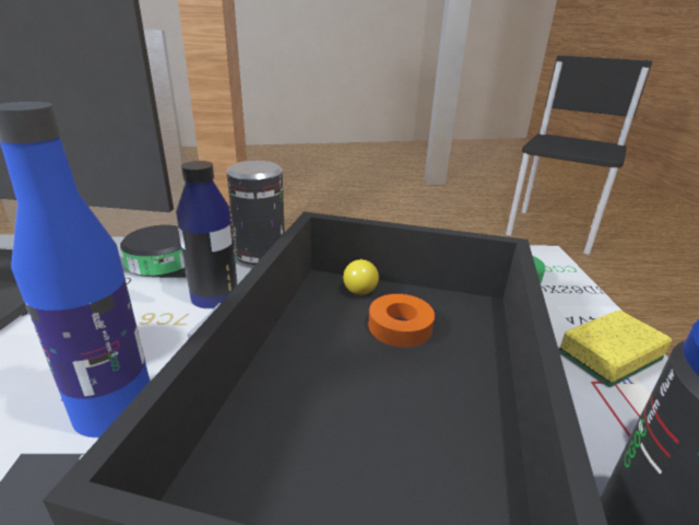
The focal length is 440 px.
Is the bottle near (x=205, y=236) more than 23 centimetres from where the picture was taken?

Yes.

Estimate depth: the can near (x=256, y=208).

51.8 centimetres.

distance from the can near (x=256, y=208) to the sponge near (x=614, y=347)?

39.7 centimetres.

